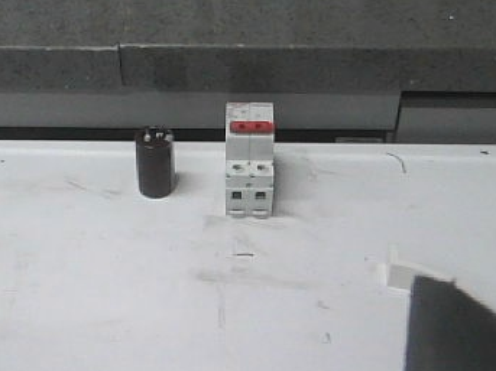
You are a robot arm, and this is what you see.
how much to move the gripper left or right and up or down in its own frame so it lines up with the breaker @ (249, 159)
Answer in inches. Right by 2.0 inches; down by 4.7 inches.
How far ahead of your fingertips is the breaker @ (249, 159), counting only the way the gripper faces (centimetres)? About 39.8 centimetres.
